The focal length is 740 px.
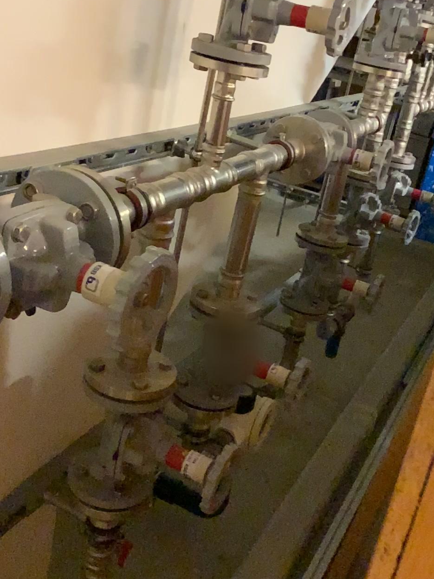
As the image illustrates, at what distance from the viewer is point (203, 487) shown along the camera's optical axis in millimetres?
1755

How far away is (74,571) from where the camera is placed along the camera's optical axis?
1.61m

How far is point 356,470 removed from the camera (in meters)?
2.50

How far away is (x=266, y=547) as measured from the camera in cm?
214

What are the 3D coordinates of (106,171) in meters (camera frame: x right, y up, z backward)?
(-0.18, 0.19, -1.19)

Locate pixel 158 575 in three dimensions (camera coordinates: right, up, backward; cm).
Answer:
(-16, -79, -210)

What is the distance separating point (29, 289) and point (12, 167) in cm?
32

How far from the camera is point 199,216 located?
188cm

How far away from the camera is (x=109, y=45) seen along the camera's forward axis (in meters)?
1.26

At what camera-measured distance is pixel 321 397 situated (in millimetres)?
3068

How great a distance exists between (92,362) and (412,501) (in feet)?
3.47

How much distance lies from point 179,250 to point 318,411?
4.90ft

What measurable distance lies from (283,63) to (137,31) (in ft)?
2.79

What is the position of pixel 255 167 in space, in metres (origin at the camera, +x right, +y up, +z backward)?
(0.08, 0.25, -1.49)

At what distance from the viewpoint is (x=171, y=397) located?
5.50 ft

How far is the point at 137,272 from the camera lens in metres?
0.85

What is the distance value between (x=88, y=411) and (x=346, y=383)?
67.3 inches
